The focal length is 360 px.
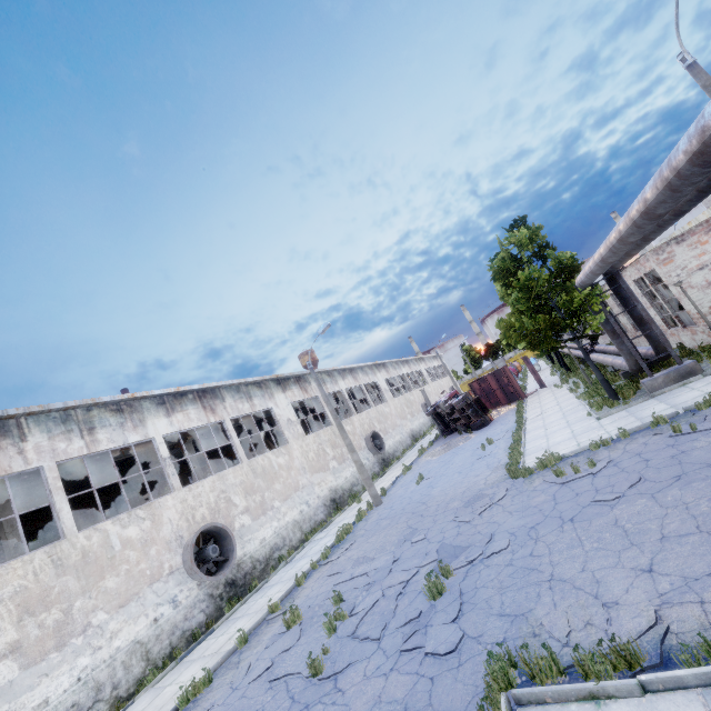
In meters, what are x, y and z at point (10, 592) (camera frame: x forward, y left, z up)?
(10.27, 9.96, -6.85)

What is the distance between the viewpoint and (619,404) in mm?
14617

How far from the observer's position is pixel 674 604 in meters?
4.79

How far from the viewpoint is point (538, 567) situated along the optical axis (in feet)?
23.2

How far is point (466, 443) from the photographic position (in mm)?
23719

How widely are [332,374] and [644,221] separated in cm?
2693

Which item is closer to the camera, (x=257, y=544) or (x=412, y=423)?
(x=257, y=544)

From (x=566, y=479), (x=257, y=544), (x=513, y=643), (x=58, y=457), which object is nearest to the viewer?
(x=513, y=643)

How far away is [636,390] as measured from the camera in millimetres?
15359

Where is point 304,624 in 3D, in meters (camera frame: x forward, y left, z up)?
(9.81, 1.40, -7.44)

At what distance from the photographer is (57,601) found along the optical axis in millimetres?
10922

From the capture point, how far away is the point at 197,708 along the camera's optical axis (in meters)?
8.38

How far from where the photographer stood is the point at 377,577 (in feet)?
34.2

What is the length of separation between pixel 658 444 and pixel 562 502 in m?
3.13

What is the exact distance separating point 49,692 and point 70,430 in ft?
25.7

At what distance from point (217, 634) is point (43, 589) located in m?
5.71

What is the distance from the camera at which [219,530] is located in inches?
622

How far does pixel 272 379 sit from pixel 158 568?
42.8 ft

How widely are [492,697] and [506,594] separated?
2444mm

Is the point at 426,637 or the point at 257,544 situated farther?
the point at 257,544

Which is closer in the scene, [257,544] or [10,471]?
[10,471]

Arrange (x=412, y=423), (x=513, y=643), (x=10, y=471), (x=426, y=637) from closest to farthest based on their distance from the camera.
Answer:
(x=513, y=643) → (x=426, y=637) → (x=10, y=471) → (x=412, y=423)

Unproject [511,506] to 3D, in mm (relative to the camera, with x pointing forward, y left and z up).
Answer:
(10516, -4617, -4453)
